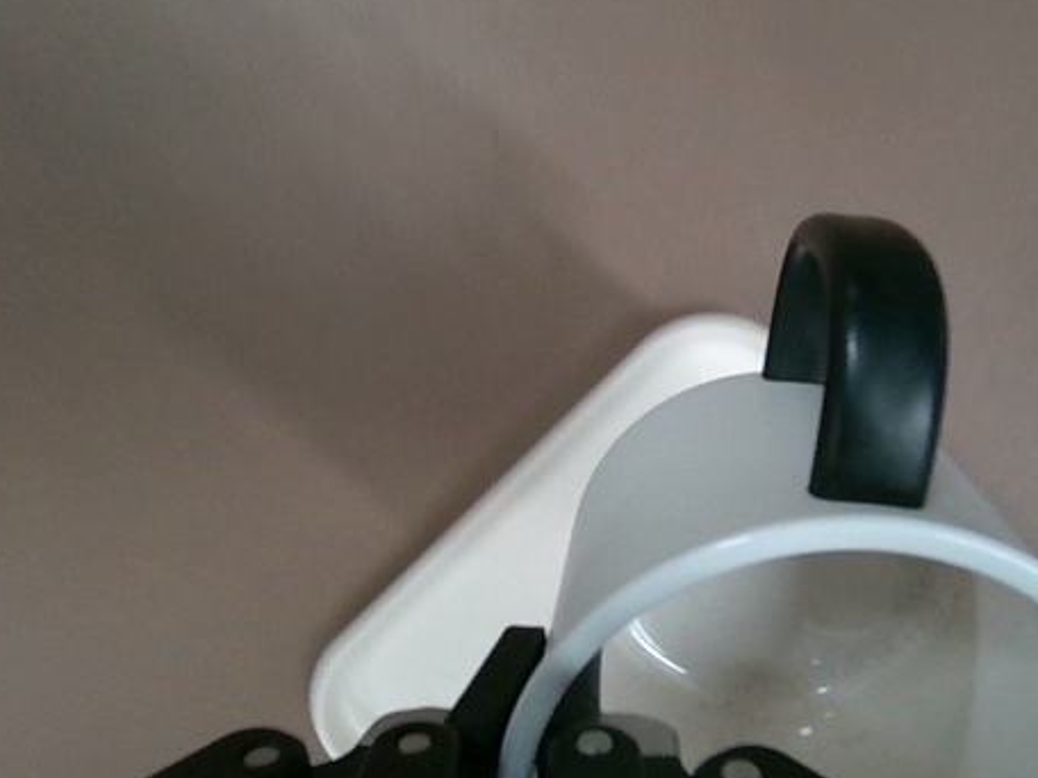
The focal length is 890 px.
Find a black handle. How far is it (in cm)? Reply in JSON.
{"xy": [859, 321], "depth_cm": 11.1}
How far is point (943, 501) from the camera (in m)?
0.119
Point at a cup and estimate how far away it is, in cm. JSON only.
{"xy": [850, 617], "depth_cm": 18.8}
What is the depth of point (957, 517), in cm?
11.3
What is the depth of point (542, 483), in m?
0.315
